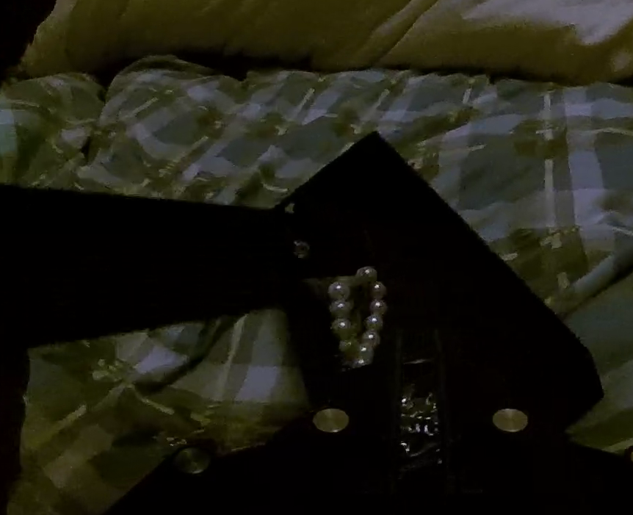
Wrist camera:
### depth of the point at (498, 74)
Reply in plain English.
From where the picture was taken, the point at (498, 74) is about 17.2 inches away.

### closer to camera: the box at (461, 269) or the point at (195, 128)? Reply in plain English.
Between the box at (461, 269) and the point at (195, 128), the one more in the foreground is the box at (461, 269).

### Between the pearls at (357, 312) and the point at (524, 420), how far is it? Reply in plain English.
The estimated distance from the pearls at (357, 312) to the point at (524, 420) is 5.3 inches.

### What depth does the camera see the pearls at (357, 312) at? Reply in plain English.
By my estimate, the pearls at (357, 312) are 8.2 inches from the camera.

